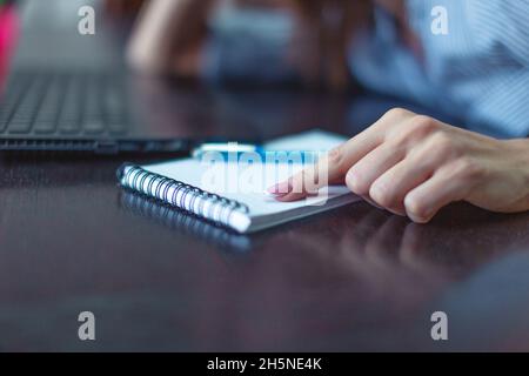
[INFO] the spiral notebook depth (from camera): 24.6 in.
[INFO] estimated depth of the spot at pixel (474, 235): 24.3 in.
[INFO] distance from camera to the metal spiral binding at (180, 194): 24.8 in.
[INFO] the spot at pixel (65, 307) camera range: 20.5 in.
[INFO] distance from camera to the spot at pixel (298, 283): 21.7 in.
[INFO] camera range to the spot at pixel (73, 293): 21.0 in.
